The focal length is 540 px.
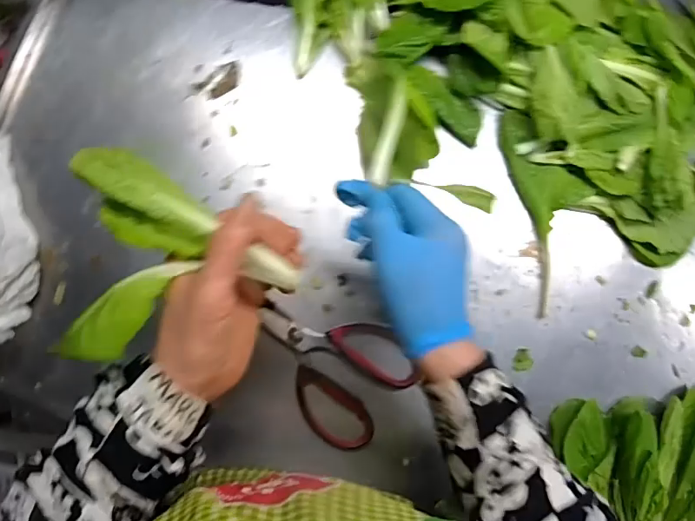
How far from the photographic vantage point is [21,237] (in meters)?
0.473

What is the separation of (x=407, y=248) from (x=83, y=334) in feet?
0.678

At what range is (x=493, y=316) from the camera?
19.65 inches

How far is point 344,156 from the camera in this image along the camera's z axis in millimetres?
510

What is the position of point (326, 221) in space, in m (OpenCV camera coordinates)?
(-0.020, -0.037, 0.503)

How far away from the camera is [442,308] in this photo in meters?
0.337

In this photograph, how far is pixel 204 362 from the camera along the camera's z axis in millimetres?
302

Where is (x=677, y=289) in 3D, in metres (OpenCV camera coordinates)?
(0.364, 0.032, 0.508)

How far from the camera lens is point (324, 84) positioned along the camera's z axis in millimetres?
522

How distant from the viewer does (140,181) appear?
12.20 inches

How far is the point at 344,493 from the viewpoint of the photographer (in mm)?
335

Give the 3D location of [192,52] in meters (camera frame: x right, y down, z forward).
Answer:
(-0.164, -0.221, 0.522)

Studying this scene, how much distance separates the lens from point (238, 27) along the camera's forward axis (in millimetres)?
528
